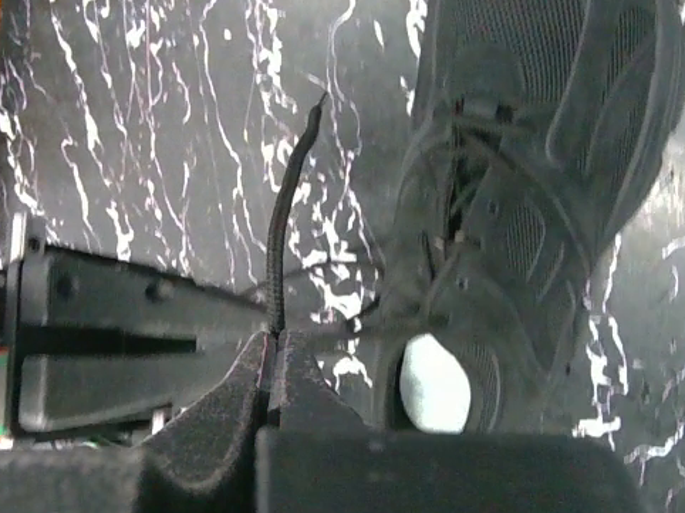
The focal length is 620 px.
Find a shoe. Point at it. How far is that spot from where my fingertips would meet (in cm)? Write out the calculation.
Where the fingertips would meet: pixel (276, 343), depth ≈ 14.9 cm
Shoe: pixel (553, 71), depth ≈ 21.5 cm
Forward = object depth - fingertip depth = 21.5 - 14.9 = 6.6 cm
Right of the fingertips ≈ 9.4 cm
Down from the fingertips ≈ -8.7 cm
Straight-line distance = √(forward² + right² + down²) = √(6.6² + 9.4² + (-8.7)²) = 14.4 cm
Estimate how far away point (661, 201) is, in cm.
27.5
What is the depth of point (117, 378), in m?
0.21
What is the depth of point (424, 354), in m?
0.29
